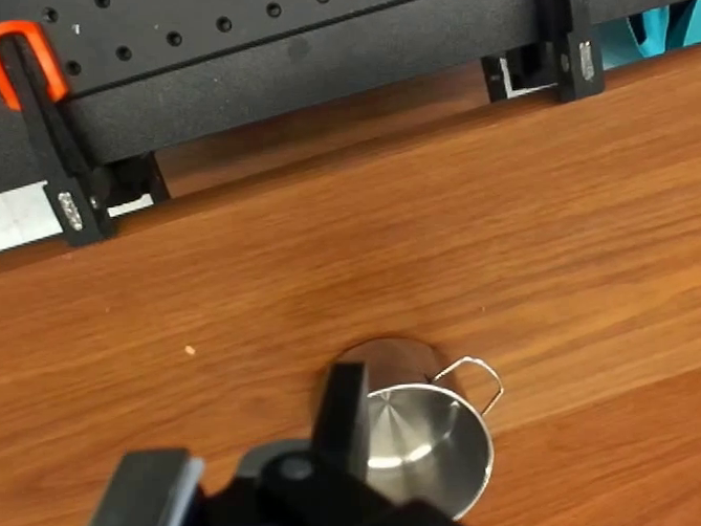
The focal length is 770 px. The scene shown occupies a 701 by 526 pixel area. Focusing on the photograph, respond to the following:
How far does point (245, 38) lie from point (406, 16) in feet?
0.262

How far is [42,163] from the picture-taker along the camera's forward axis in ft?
1.291

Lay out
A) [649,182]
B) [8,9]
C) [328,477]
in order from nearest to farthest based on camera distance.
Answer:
[328,477] < [8,9] < [649,182]

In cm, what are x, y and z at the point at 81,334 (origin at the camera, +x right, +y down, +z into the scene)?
(-14.3, 3.9, 43.3)

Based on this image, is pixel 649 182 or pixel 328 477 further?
pixel 649 182

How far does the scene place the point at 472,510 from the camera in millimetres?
487

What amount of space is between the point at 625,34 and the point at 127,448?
758 millimetres

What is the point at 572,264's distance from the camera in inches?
17.21

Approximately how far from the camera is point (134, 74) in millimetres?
394

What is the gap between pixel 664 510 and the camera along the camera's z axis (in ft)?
1.638

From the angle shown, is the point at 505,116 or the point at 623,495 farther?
the point at 623,495

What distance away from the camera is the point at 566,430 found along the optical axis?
0.473m

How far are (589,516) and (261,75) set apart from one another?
347 mm

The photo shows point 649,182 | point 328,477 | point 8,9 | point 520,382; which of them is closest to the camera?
point 328,477

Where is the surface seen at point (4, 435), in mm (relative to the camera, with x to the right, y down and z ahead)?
(-189, 96, 449)

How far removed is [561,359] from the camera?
0.457m

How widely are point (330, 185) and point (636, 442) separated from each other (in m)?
0.260

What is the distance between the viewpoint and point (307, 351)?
0.444 m

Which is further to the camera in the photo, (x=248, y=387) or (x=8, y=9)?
(x=248, y=387)

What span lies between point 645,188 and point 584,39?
0.094 meters

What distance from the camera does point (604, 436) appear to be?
476 mm

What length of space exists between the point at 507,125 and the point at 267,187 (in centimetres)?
13.2

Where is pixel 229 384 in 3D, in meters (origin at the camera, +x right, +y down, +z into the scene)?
(-0.068, 0.069, 0.447)
